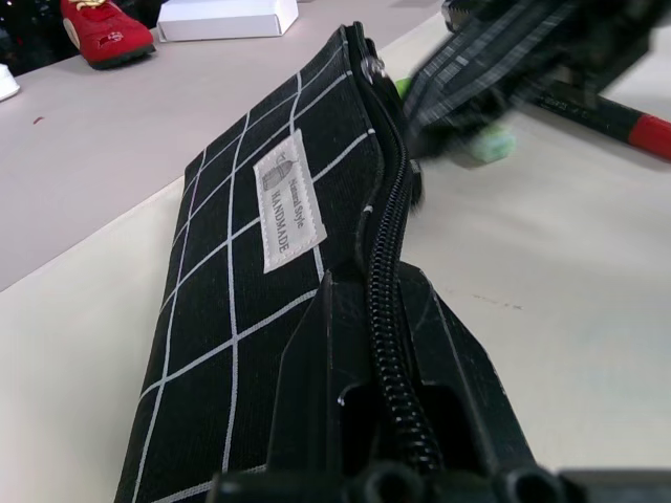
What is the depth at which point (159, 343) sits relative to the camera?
0.162 m

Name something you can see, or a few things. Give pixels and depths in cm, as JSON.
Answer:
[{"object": "small white label", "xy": [285, 200], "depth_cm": 14.9}, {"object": "green highlighter", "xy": [492, 143], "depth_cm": 25.1}, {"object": "red marker", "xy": [629, 128], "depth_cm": 23.8}, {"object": "zipper", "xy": [390, 263], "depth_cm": 7.8}]

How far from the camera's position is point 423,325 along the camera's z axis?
6.8cm

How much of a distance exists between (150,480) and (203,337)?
1.76 inches

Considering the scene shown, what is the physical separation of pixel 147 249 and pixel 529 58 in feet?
0.684

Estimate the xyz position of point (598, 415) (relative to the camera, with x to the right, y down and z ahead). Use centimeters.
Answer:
(8.8, 5.5, 13.7)

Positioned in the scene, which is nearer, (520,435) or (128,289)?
(520,435)

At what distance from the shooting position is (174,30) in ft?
1.823

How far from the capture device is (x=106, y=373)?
176 millimetres

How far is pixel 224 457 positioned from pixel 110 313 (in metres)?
0.124

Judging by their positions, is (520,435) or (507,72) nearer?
(520,435)

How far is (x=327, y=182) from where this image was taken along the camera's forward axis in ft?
0.439

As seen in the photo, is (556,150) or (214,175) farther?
(556,150)

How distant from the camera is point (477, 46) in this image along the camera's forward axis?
0.367 feet

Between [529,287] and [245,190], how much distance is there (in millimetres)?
129

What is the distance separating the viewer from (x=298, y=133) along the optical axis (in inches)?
6.55

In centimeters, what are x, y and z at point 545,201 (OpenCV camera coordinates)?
(11.2, -2.6, 22.1)

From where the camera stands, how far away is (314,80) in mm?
177
